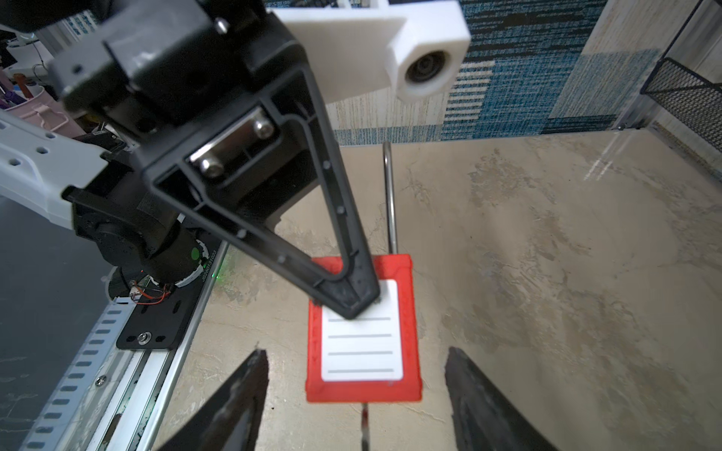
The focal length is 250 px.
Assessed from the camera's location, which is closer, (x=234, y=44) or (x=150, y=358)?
(x=234, y=44)

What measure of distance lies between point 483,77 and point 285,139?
0.502 m

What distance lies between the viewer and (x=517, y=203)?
37.2 cm

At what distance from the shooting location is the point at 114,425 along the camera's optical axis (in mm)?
246

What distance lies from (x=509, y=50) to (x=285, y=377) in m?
0.561

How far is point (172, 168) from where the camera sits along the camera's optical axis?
0.259ft

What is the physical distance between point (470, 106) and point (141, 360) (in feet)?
2.036

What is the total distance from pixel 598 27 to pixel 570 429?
533mm

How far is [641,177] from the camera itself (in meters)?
0.384

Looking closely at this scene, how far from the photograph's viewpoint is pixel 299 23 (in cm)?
10.0

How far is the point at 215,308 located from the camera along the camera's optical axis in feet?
1.017

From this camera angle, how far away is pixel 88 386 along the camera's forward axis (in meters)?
0.266

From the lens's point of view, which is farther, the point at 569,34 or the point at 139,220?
the point at 569,34

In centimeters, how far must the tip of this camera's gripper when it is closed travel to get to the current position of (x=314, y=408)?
18.9

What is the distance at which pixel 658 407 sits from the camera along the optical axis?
0.221 m

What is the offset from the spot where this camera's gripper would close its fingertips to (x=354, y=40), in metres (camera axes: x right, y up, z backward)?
(0.000, 0.124, -0.015)

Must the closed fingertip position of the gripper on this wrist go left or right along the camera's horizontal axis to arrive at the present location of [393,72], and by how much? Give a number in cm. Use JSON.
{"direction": "right", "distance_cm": 1.8}

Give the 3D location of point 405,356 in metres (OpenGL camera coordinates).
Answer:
(0.016, -0.041, -0.083)

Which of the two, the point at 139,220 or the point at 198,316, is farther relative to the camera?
the point at 198,316

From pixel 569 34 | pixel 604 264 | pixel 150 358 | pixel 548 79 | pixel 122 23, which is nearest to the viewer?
pixel 122 23

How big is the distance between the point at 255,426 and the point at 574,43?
619 mm

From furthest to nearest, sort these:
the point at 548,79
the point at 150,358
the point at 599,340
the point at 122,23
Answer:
the point at 548,79
the point at 150,358
the point at 599,340
the point at 122,23

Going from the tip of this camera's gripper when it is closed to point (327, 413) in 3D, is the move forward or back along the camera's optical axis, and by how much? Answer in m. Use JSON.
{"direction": "forward", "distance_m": 0.143}

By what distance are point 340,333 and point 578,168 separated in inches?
19.47

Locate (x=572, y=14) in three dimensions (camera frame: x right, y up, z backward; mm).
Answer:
(334, 301, -393)

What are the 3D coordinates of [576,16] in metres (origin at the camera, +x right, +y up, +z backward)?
(0.342, 0.300, -0.395)

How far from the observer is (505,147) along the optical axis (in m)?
0.449
